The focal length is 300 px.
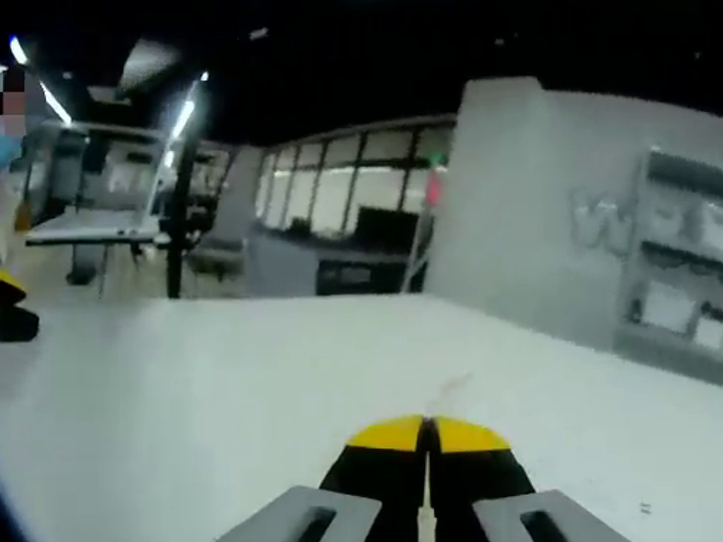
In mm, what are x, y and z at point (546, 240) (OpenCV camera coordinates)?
(1324, -228, 1906)

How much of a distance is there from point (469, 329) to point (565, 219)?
1692 millimetres

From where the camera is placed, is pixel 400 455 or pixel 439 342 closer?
pixel 400 455

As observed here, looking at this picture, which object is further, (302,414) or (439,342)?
(439,342)

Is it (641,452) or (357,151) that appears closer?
(641,452)

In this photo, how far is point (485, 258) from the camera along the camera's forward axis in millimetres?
2307

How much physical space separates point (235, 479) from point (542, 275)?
223.3 cm

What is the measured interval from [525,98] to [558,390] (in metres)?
2.612

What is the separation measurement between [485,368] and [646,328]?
67.71 inches

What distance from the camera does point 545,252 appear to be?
6.272 feet

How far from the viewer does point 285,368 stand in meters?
0.378

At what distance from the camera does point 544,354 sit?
1.863ft

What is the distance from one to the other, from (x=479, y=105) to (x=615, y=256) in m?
1.834

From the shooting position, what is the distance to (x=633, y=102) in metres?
1.352

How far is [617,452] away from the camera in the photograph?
0.696 ft

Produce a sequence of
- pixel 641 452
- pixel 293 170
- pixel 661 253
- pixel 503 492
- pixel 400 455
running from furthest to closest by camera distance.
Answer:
1. pixel 293 170
2. pixel 661 253
3. pixel 641 452
4. pixel 400 455
5. pixel 503 492

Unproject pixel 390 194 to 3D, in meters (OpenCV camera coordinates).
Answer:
(0.351, -0.975, 3.820)

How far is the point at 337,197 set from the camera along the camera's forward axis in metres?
4.550

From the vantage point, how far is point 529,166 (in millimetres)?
2042

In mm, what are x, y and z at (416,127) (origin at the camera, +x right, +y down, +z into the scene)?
(637, -1848, 3567)

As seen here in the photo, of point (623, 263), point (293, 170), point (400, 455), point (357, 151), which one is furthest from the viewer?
point (293, 170)

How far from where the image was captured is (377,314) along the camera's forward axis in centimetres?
72.0

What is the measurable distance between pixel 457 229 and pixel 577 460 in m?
2.447
